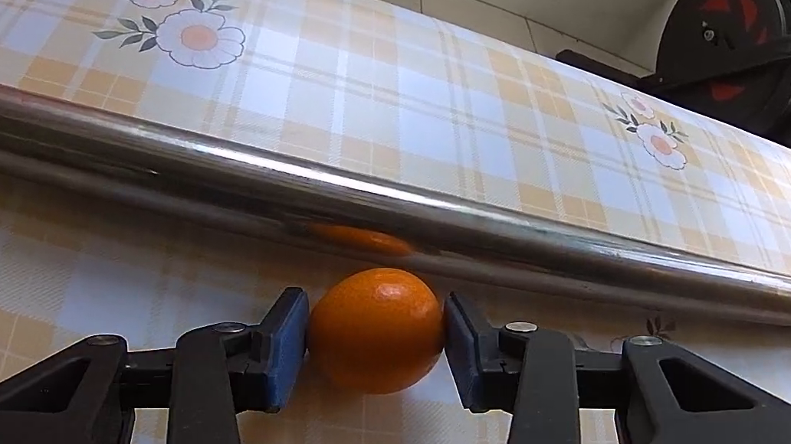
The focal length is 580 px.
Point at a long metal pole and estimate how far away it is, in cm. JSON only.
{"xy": [193, 176], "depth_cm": 16.1}
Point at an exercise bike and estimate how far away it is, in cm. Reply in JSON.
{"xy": [756, 44], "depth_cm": 93.3}
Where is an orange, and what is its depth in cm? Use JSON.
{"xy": [376, 328], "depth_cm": 13.5}
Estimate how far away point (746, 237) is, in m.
0.294
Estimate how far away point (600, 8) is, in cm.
136.9
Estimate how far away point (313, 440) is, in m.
0.148
